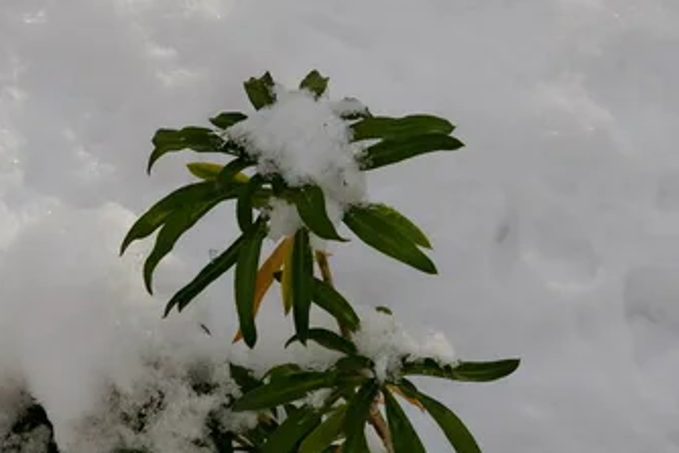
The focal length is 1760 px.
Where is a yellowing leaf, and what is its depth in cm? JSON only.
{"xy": [267, 277], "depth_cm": 89.0}
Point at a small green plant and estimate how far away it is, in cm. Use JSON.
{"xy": [295, 401], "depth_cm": 85.8}
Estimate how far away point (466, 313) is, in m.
1.115
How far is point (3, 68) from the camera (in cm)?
118.4
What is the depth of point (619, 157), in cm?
118.2
